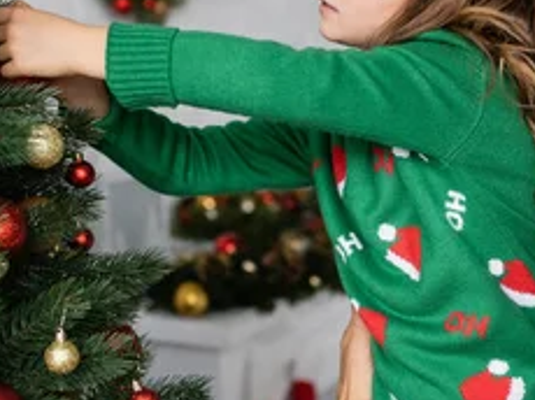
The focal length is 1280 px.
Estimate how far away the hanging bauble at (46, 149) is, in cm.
98.0
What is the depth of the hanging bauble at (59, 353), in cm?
97.9
